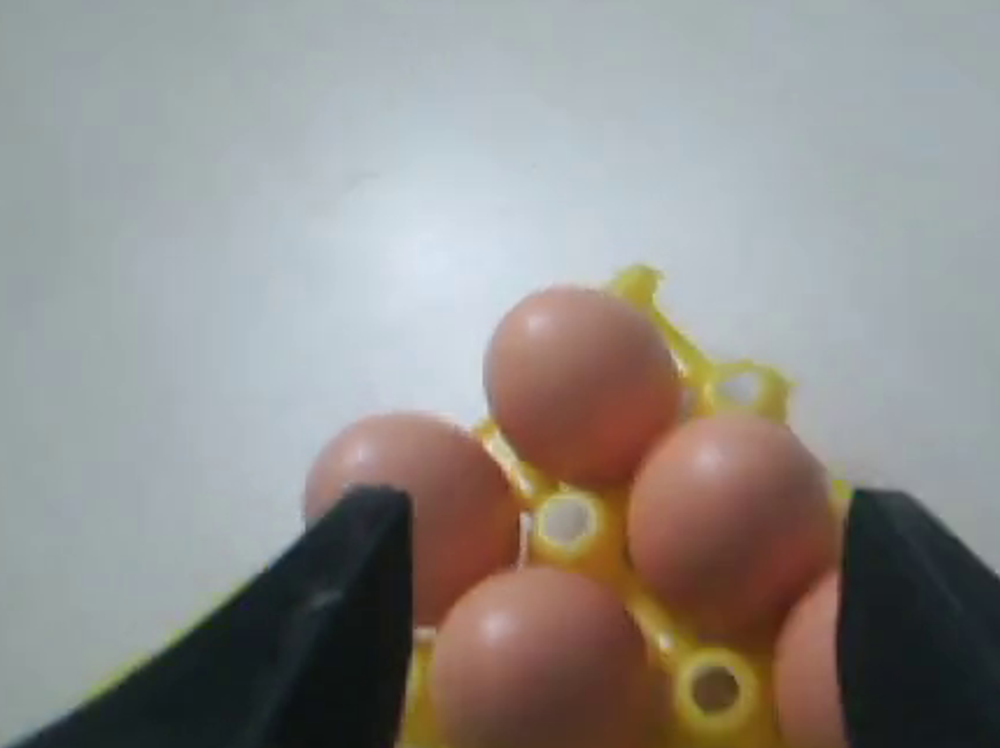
how much further forward from the fingertips to the brown egg at <581, 371>
Give it in cm. Leave out the unit.
11.6
Tell me if the tool tip is pointed at the brown egg at <581, 371> with no more than 2 cm of miss. Yes or no?
No
